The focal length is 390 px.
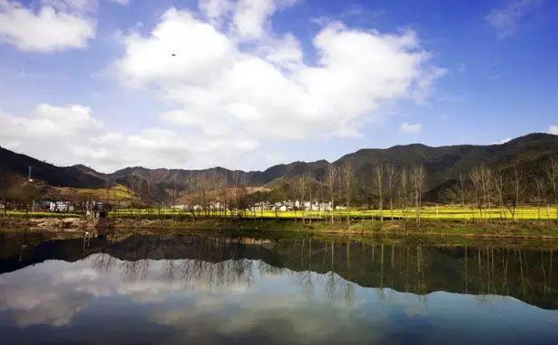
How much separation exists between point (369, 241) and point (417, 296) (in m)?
39.2

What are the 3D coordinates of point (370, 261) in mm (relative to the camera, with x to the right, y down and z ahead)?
(10365, 10033, 43754)

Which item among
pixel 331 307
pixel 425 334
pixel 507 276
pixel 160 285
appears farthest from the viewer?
pixel 507 276

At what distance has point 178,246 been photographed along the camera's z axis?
187 ft

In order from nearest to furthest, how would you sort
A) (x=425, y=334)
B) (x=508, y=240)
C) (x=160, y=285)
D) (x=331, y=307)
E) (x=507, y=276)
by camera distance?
1. (x=425, y=334)
2. (x=331, y=307)
3. (x=160, y=285)
4. (x=507, y=276)
5. (x=508, y=240)

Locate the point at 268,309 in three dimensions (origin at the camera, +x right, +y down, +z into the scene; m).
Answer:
(-0.62, 8.12, 22.90)

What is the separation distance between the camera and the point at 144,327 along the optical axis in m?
18.8

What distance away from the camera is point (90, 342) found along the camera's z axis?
1637 centimetres

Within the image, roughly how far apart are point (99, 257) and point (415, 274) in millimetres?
34823

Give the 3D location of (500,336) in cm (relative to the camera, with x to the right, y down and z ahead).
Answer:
(1099, 813, 1927)

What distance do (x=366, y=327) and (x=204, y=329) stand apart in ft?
26.8

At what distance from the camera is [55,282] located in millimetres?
30479

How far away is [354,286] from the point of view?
101ft

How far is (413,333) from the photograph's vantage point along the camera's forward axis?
62.5ft

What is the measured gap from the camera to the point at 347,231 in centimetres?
7865

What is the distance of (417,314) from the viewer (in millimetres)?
22693

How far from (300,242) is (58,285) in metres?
40.6

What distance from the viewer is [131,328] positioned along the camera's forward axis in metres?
18.6

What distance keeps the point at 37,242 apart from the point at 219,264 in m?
35.5

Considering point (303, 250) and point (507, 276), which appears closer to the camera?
point (507, 276)

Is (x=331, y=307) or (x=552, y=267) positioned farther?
(x=552, y=267)

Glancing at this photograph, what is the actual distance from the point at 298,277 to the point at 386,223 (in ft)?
160

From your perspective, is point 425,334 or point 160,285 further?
point 160,285
